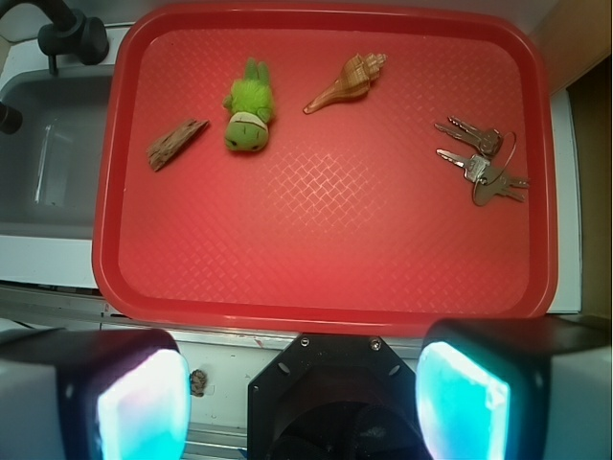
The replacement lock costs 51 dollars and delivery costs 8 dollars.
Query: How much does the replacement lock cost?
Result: The replacement lock costs 51 dollars.
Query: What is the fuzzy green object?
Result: A plush toy
Query: Along the viewing direction, how far away is the red tray at <316, 277>? I need it in cm.
Result: 28.1 cm
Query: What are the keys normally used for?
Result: They are used for locking and unlocking things such as doors.
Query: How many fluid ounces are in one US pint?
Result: 16 fluid ounces
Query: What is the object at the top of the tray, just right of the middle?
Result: It is a spiral seashell.
